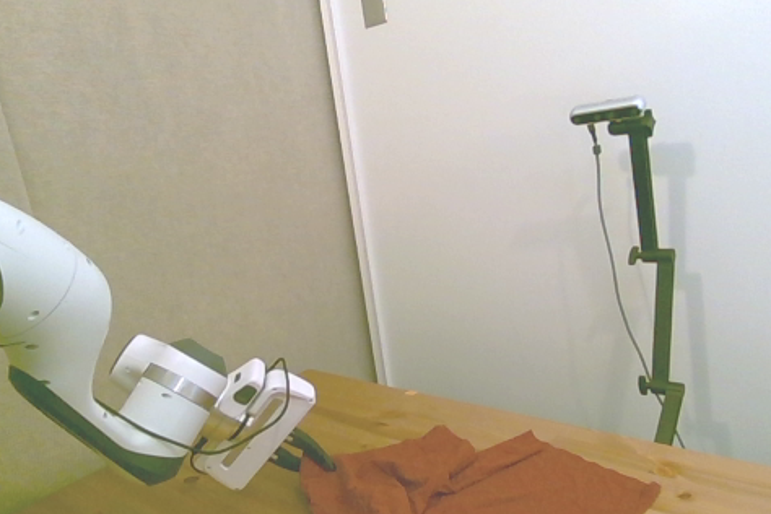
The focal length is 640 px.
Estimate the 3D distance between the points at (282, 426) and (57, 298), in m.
0.42
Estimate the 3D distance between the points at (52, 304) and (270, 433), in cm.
41.7
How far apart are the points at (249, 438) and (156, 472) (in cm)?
19.1
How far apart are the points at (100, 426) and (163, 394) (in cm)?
9.1
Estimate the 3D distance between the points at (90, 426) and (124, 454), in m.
0.06
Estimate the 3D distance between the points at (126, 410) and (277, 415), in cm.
21.5
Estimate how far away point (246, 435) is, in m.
0.92
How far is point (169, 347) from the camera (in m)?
0.79
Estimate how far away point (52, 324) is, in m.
0.58
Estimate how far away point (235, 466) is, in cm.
93.9
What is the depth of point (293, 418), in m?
0.92
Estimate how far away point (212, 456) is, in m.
0.93
